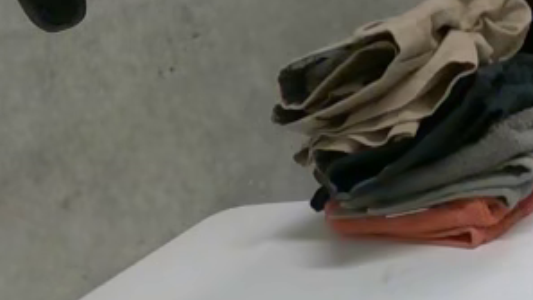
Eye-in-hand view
**Question:** Regarding the picture, is the orange cloth at 471,223 down or up from the beige garment at 404,61?
Options: up | down
**Answer:** down

**Question:** Would you say the beige garment at 404,61 is narrower than 4 cm?
Options: No | Yes
**Answer:** No

**Question:** Assuming the camera doesn't move, which way should the beige garment at 404,61 be pushed sideways so it sits in the horizontal centre of the image?
Options: right | left
**Answer:** left

**Question:** camera fixed. does the orange cloth at 471,223 move left or right to get centred horizontally?
Options: right | left
**Answer:** left

